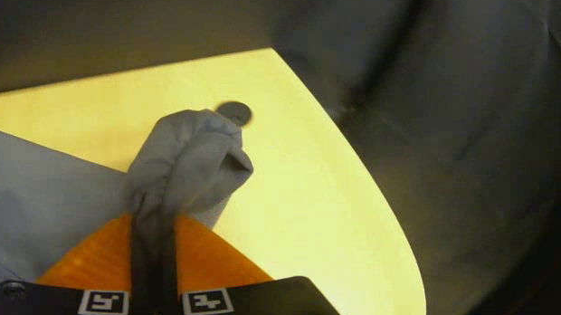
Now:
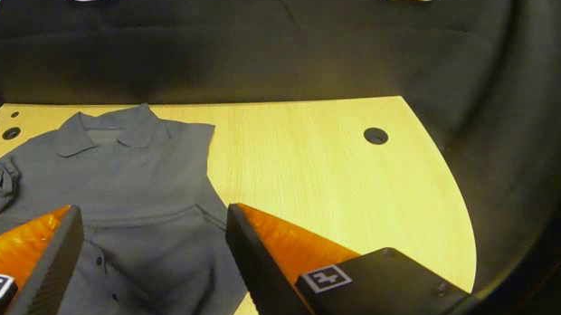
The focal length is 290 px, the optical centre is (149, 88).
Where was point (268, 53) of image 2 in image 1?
[26, 18]
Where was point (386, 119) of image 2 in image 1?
[249, 83]
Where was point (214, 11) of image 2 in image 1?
out of view
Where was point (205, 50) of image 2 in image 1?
out of view
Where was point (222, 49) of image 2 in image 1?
out of view
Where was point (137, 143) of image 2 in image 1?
out of view
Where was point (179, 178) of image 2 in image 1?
out of view
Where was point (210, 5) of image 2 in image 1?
out of view
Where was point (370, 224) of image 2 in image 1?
hidden
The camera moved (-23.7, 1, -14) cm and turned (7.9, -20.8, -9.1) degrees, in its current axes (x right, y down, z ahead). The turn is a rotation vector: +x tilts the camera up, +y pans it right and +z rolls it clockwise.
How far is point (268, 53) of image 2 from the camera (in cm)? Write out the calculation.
In image 1: (26, 18)
Lens distortion: too large to triangulate
Depth ≈ 51.9 cm
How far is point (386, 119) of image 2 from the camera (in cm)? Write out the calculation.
In image 1: (249, 83)
Lens distortion: too large to triangulate
Depth ≈ 48.1 cm
